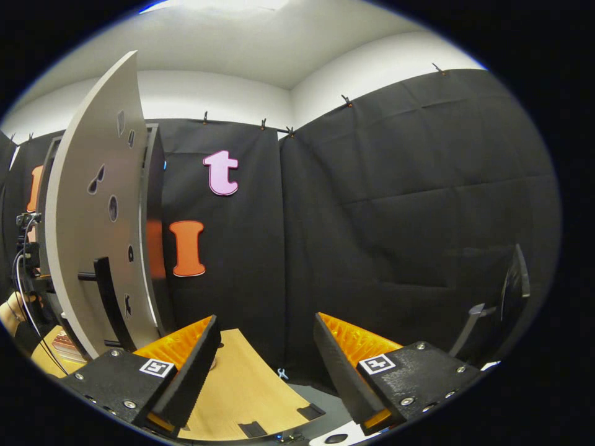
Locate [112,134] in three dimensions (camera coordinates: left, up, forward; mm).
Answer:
(234, 139, 149)

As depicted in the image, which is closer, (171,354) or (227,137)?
(171,354)

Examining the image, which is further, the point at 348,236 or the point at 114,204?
the point at 348,236

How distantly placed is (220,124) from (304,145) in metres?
0.514

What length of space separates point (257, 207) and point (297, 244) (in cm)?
32.2

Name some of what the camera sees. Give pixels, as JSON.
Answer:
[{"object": "desk", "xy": [244, 390]}]

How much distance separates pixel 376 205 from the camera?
747 millimetres

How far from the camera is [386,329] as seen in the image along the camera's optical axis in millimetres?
639

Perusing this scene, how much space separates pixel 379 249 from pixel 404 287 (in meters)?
0.196

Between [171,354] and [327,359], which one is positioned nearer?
[171,354]

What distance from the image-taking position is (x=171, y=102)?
100.4 cm

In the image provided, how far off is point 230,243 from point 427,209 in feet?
2.968

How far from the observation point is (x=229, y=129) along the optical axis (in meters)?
1.004

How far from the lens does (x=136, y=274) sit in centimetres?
28.8

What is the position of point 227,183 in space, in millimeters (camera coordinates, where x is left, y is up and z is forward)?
(359, 237, 973)

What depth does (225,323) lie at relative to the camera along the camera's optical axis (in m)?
0.911

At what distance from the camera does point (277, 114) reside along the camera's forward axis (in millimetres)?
1588

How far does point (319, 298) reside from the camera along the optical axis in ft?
3.142
